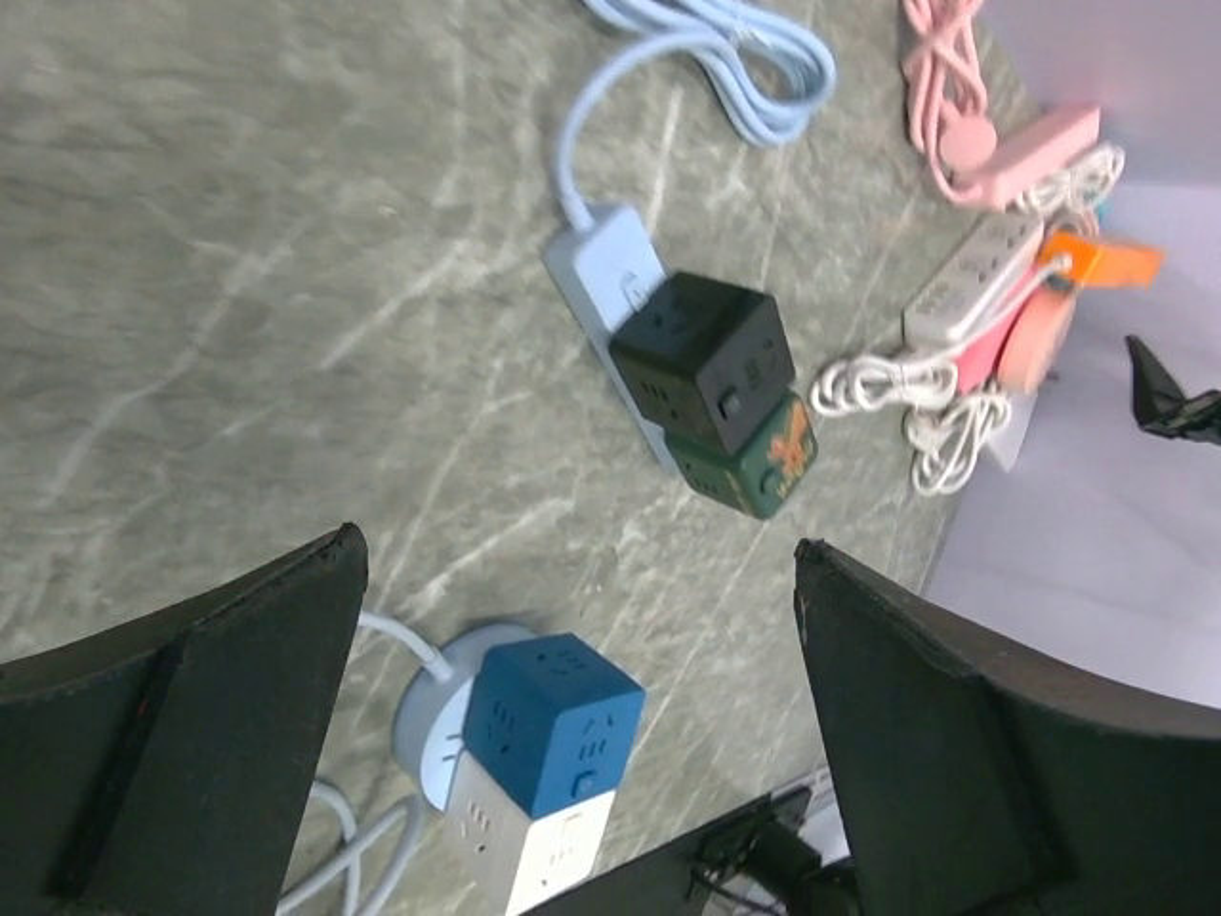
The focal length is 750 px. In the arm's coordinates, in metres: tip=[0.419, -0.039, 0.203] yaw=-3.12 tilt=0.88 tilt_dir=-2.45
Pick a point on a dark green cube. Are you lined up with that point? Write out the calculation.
Dark green cube: pixel (752, 478)
Where the gripper would land if lowered straight down: (243, 369)
Error right in the image ≈ 0.208 m
Error up in the image ≈ -0.077 m
Image right, in the arm's axes = (cos(yaw), sin(yaw)) = (cos(-3.12), sin(-3.12)) = (-1.000, -0.022)
Image up, in the arm's axes = (-sin(yaw), cos(yaw)) = (0.022, -1.000)
Move = error right × image right + error up × image up = 0.208 × (-1.000, -0.022) + (-0.077) × (0.022, -1.000) = (-0.210, 0.072) m
New position = tip + move = (0.419, -0.039) + (-0.210, 0.072) = (0.209, 0.033) m
Length of the move = √((-0.210)² + 0.072²) = 0.222 m
Lined up (within 0.02 m)? 0.222 ≥ 0.02, so no
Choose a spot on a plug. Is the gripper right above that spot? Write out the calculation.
Plug: pixel (523, 859)
Where the gripper would land if lowered straight down: (243, 369)
Error right in the image ≈ 0.060 m
Error up in the image ≈ -0.229 m
Image right, in the arm's axes = (cos(yaw), sin(yaw)) = (cos(-3.12), sin(-3.12)) = (-1.000, -0.022)
Image up, in the arm's axes = (-sin(yaw), cos(yaw)) = (0.022, -1.000)
Move = error right × image right + error up × image up = 0.060 × (-1.000, -0.022) + (-0.229) × (0.022, -1.000) = (-0.065, 0.228) m
New position = tip + move = (0.419, -0.039) + (-0.065, 0.228) = (0.354, 0.189) m
Length of the move = √((-0.065)² + 0.228²) = 0.237 m
Lined up (within 0.02 m)? 0.237 ≥ 0.02, so no
